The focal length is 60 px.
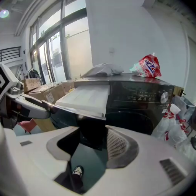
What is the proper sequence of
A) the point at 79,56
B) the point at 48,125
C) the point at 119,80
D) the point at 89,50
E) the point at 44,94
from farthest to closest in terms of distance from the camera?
the point at 79,56 > the point at 89,50 > the point at 48,125 > the point at 44,94 > the point at 119,80

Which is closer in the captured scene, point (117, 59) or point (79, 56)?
point (117, 59)

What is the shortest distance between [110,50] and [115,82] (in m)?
0.991

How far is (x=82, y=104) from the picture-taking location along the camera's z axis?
14.2 centimetres

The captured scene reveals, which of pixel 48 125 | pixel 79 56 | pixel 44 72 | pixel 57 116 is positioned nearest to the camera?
pixel 57 116

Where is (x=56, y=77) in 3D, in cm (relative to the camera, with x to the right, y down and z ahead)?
(-151.4, -76.9, 175.7)

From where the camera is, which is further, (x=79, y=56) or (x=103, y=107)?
(x=79, y=56)

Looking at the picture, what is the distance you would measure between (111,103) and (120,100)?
0.167 feet

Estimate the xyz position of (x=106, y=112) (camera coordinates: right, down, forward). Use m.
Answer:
(0.047, 0.073, 0.296)

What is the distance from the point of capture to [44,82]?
6.314 ft

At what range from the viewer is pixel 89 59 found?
1.261m

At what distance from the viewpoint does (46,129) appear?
0.587 meters

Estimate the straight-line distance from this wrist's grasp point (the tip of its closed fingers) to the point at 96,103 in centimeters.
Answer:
5.5

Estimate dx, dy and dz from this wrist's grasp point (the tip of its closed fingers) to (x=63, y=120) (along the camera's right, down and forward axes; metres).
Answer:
(-0.056, -0.002, 0.002)

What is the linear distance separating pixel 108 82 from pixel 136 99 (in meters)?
0.154

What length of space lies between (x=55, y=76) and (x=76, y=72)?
0.978 meters

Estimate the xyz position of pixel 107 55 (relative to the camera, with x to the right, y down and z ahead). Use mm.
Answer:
(183, -766, 898)

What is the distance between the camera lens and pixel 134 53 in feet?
2.546

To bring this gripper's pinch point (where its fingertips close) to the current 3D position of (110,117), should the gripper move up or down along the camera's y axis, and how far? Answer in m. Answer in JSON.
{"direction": "down", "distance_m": 0.045}

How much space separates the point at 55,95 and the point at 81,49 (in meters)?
1.407

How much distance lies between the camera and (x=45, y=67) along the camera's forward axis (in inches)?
63.06

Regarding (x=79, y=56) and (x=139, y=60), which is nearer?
(x=139, y=60)

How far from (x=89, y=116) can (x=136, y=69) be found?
1.590 ft

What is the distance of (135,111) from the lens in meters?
0.259

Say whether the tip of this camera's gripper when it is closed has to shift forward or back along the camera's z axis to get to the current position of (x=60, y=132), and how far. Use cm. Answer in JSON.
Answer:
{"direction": "back", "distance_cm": 4.6}

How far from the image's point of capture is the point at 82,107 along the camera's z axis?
5.43 inches

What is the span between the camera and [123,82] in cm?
23.5
